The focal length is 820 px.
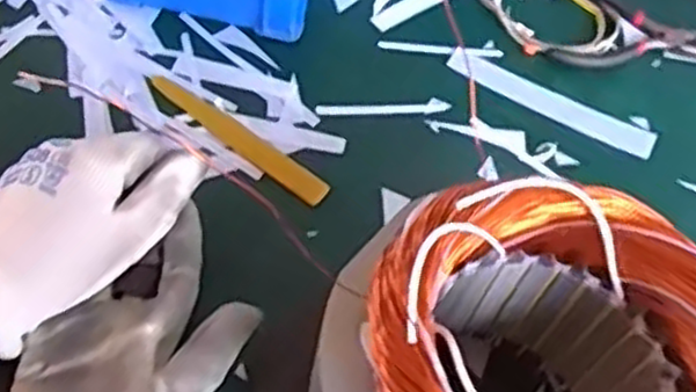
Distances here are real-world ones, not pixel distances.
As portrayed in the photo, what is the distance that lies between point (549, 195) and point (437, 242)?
1.81 inches

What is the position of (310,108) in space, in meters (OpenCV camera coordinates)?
(-0.024, -0.055, 0.505)

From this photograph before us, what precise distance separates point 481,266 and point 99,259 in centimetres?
17.7

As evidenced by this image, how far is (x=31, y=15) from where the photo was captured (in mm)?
514

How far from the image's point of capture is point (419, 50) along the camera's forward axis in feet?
1.76

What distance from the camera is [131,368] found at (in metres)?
0.37

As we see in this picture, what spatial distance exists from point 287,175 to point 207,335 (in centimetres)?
12.7

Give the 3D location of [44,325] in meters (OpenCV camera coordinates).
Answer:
(-0.147, 0.062, 0.388)

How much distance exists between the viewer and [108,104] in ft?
1.57

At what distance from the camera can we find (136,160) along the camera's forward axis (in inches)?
15.56

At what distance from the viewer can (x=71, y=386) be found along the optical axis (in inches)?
14.54

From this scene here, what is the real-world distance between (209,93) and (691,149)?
29.2 centimetres

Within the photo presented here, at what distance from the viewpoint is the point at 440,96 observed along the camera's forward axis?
51.6cm

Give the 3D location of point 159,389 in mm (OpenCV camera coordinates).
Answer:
(-83, 83, 359)

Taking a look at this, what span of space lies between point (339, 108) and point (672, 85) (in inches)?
8.42

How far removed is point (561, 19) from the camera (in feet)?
1.86

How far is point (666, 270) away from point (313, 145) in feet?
0.76

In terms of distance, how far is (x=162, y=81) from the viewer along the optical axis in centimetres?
50.1

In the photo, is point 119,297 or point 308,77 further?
point 308,77

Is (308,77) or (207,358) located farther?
(308,77)
